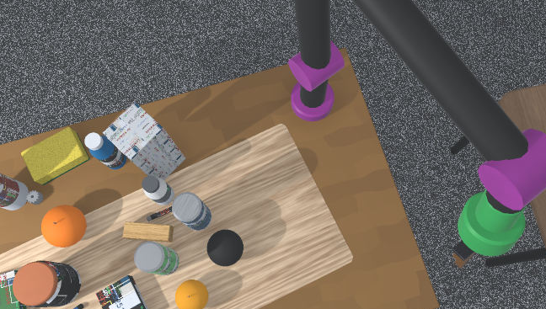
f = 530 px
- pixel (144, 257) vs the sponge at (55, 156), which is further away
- The farther one is the sponge at (55, 156).
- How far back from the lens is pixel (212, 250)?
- Roughly 989 mm.
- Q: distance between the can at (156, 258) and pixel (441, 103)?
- Just about 547 mm.
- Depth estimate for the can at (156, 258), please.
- The camera is 917 mm from the can at (156, 258).
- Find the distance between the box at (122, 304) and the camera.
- The depth is 1000 mm.
